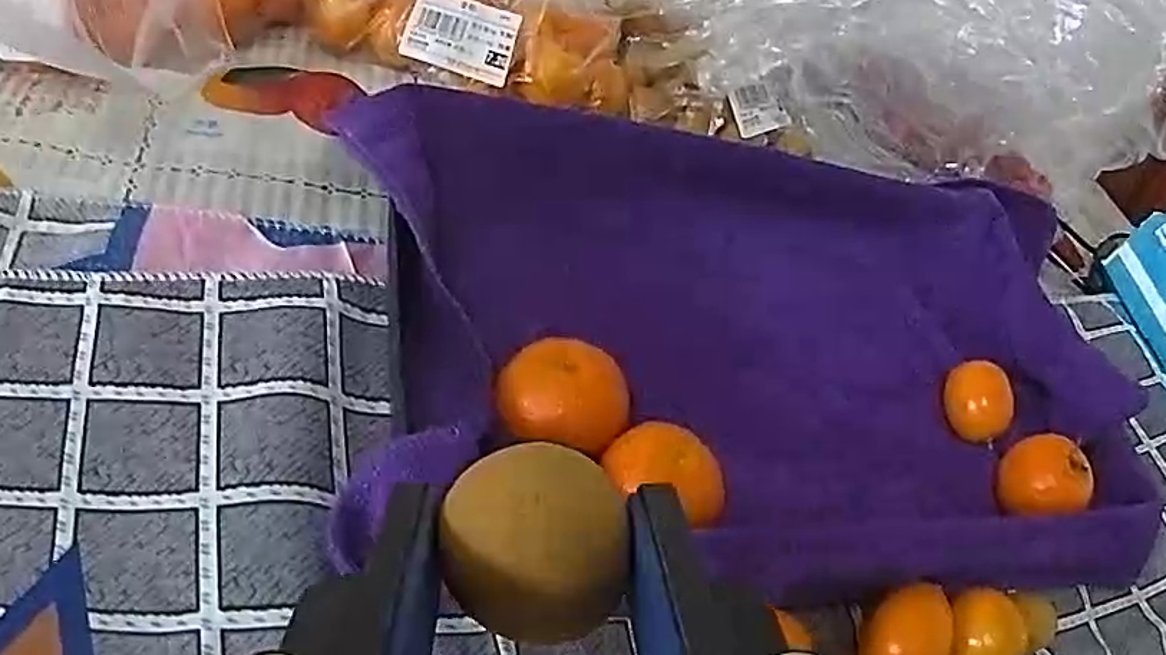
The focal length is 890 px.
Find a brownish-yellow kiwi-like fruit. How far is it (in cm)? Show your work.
Pixel: (532, 520)
Endpoints: (534, 443), (534, 642)
Size in pixels = 642 - 443 = 199 px
True size ≈ 2.6 cm
Distance = focal length × true size / size in pixels = 890 × 2.6 / 199 = 11.6 cm
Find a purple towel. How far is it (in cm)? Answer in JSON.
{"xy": [788, 307], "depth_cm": 37.7}
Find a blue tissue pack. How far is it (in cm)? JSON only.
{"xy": [1162, 275], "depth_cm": 43.9}
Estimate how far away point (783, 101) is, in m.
0.434
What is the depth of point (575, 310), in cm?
33.6
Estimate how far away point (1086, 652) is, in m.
0.282
